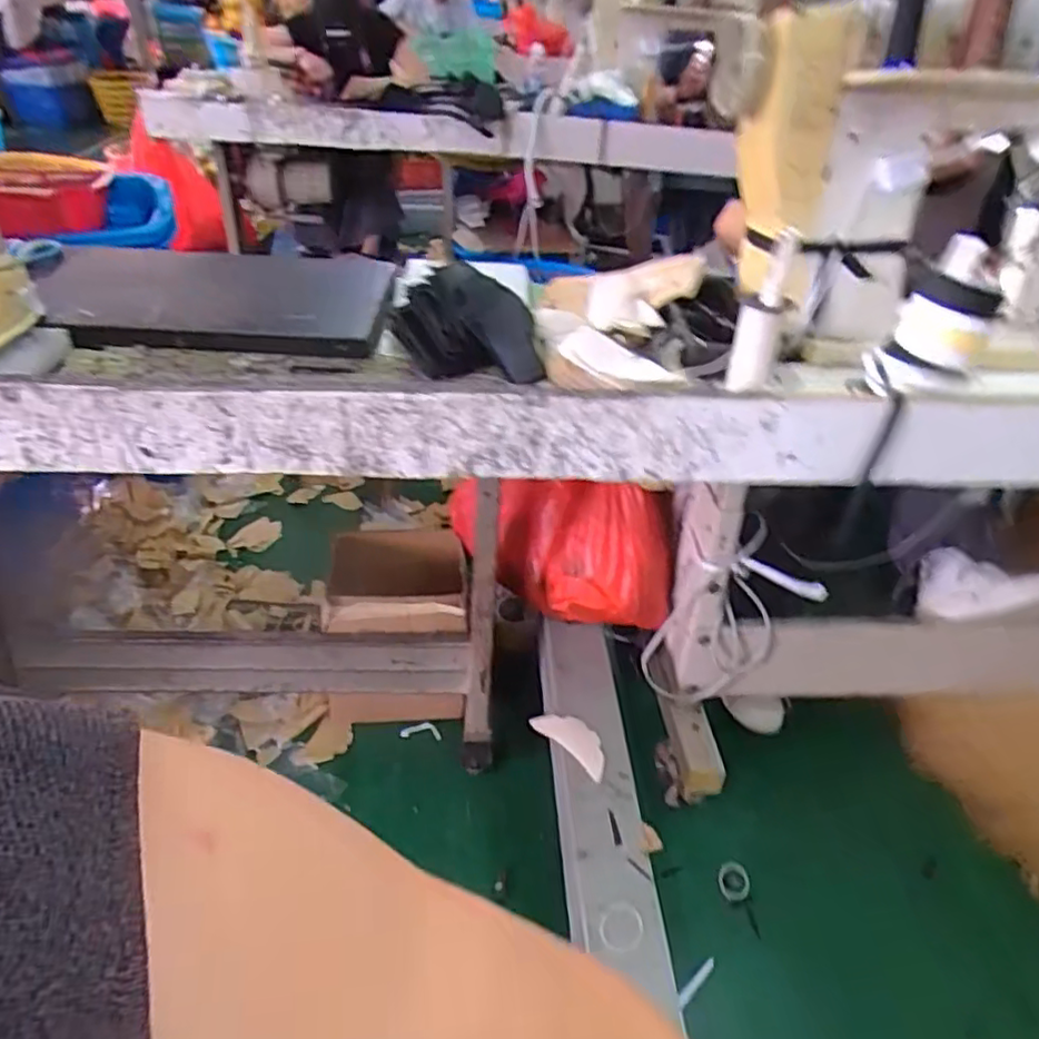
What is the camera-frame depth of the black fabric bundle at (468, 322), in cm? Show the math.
Edges: (390, 322), (534, 323)
Actual span across the view ≈ 19.2 cm
Span in pixels = √((534 − 390)² + (323 − 322)²) = 144 px
Focal length ≈ 690 px
Distance from the camera = focal length × actual span ÷ span in pixels = 690 × 19.2 ÷ 144 = 92.0 cm
